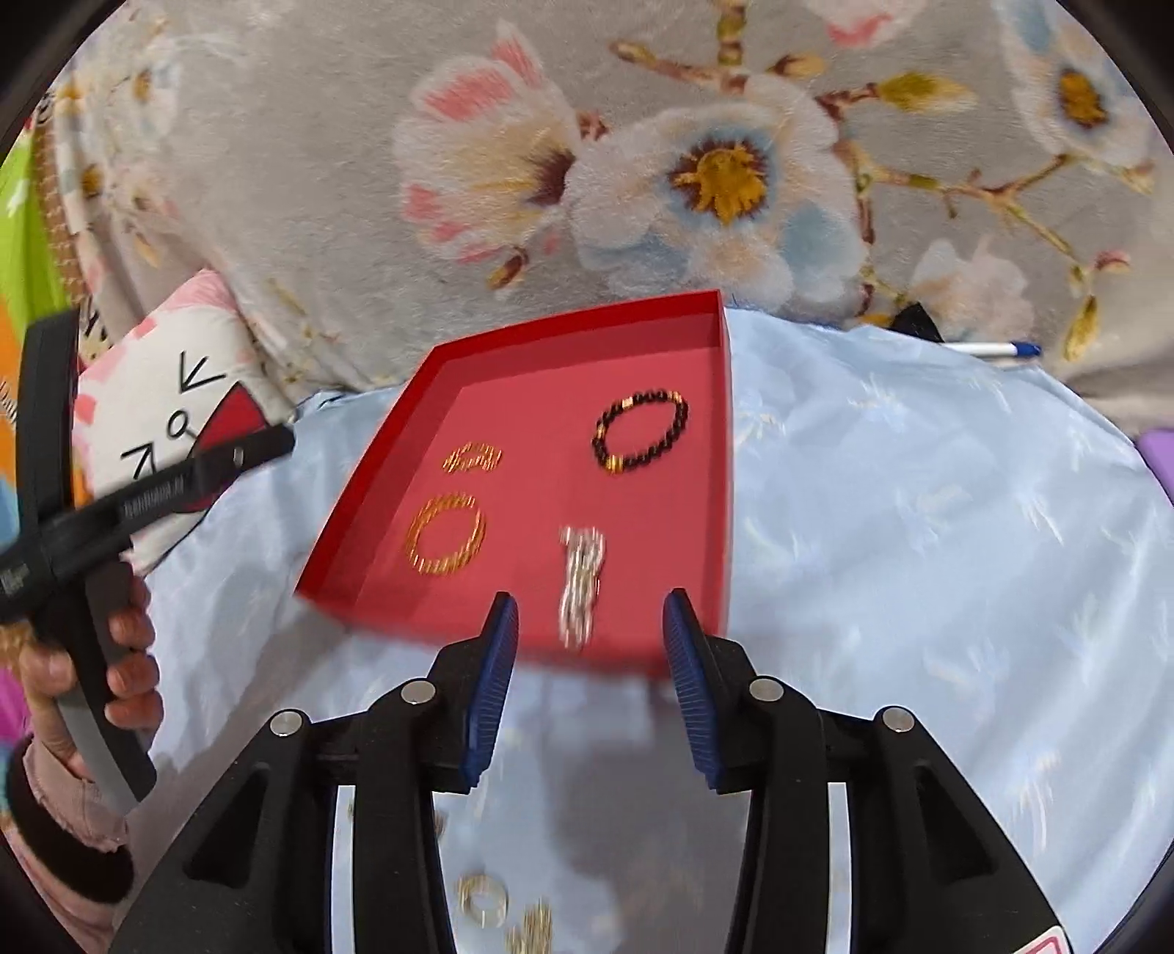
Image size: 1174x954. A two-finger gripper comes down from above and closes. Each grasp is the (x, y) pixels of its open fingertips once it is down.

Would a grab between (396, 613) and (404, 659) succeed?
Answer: No

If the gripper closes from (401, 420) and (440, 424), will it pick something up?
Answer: Yes

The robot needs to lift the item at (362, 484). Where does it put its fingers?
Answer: [[389, 659], [410, 612]]

